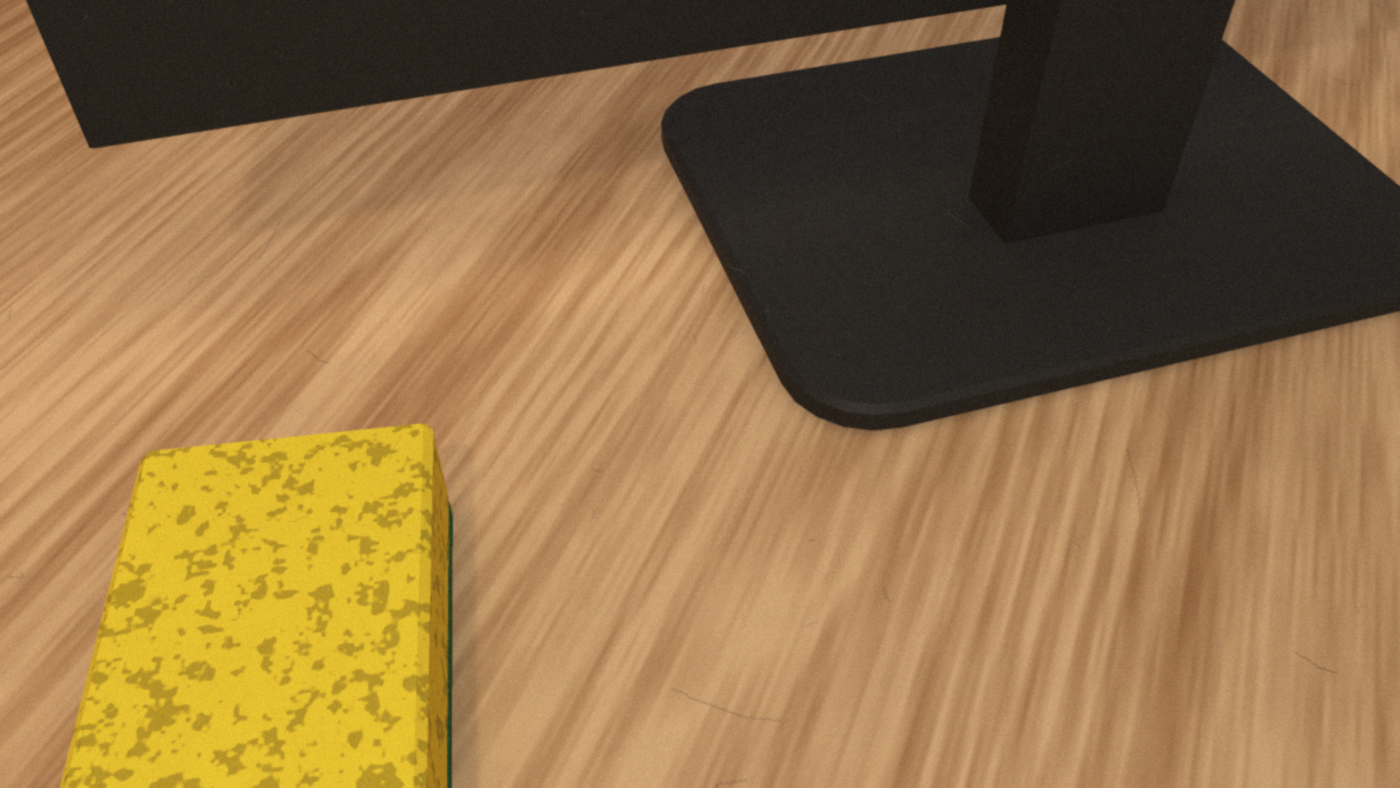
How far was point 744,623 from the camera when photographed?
0.920ft

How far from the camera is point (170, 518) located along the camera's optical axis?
25.9 centimetres

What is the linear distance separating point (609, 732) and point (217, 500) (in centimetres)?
10.0

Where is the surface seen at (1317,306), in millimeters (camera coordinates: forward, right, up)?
(344, 178, 25)

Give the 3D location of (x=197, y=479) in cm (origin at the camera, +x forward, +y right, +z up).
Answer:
(26.7, -11.2, -1.9)

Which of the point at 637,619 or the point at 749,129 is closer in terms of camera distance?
the point at 637,619

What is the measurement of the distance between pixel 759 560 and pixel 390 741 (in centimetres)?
10.4

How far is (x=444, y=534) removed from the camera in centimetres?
28.1

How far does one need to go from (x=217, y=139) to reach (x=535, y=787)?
0.277m

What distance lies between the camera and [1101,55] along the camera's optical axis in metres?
0.324

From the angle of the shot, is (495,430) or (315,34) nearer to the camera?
(315,34)

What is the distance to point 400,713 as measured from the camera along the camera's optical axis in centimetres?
22.6

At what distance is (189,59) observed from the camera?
0.912 ft

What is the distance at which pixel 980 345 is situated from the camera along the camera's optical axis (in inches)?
13.09

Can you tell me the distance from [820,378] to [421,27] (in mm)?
135

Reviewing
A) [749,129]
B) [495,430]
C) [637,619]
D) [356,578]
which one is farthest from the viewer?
[749,129]

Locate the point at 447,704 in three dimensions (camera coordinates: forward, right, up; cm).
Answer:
(26.0, -5.5, -6.7)

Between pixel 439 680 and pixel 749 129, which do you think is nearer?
pixel 439 680

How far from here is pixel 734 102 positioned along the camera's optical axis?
0.420 metres

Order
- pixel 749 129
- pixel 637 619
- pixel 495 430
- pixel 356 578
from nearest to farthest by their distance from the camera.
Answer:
pixel 356 578 → pixel 637 619 → pixel 495 430 → pixel 749 129

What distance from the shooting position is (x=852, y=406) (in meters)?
0.317

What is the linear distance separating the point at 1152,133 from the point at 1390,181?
0.098 meters

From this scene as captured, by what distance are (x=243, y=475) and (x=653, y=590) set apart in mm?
97
